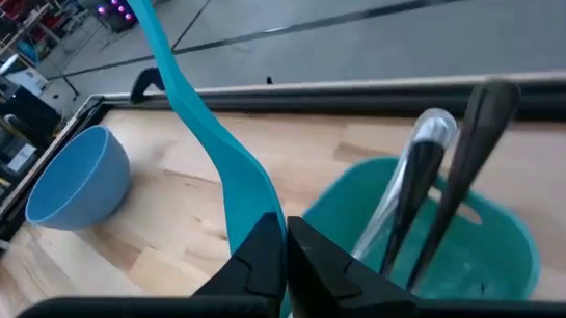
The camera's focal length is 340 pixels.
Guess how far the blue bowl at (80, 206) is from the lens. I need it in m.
I'd say 0.387 meters.
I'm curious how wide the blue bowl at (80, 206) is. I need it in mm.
Around 125 millimeters across.
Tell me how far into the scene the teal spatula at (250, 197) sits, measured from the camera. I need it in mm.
Roughly 115 millimeters from the viewpoint.
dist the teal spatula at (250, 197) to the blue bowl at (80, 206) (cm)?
Somewhere around 33.8 centimeters.
